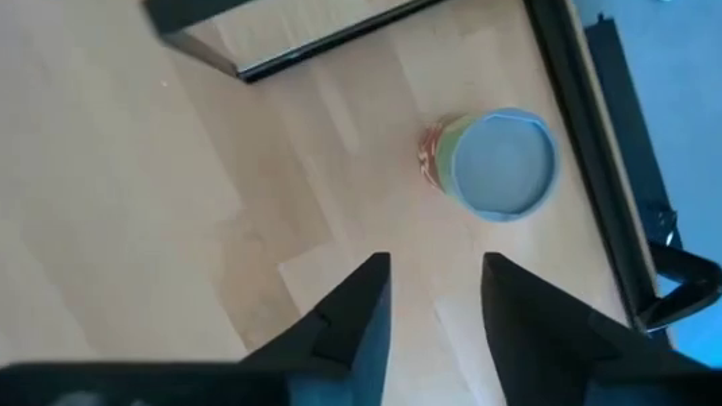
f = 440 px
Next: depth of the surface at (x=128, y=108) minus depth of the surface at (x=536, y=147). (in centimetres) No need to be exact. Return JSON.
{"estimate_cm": 5}

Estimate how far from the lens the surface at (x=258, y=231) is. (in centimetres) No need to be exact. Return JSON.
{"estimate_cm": 32}

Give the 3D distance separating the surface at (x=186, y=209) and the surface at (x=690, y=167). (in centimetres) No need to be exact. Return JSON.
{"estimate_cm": 150}

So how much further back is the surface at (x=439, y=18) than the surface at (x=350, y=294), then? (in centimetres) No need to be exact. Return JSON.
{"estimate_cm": 22}

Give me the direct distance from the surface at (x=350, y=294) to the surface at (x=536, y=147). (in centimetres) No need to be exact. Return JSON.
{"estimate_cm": 20}

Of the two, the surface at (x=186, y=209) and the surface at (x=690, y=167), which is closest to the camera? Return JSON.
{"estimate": "surface at (x=186, y=209)"}

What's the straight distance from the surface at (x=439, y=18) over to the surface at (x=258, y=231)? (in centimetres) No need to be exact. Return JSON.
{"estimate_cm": 20}

